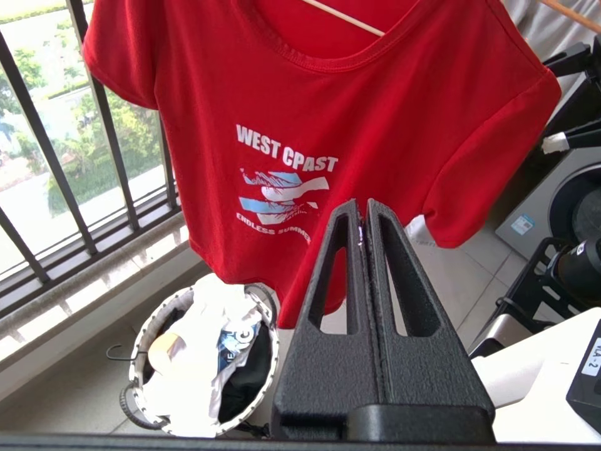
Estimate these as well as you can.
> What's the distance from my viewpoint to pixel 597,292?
About 61.5 centimeters from the camera.
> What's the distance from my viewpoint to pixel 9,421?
About 118.0 centimeters from the camera.
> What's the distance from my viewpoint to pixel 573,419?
About 28.5 centimeters from the camera.
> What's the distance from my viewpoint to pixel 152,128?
About 109.4 centimeters from the camera.
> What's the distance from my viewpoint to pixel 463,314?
About 169.3 centimeters from the camera.
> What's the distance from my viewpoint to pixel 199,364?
About 102.6 centimeters from the camera.
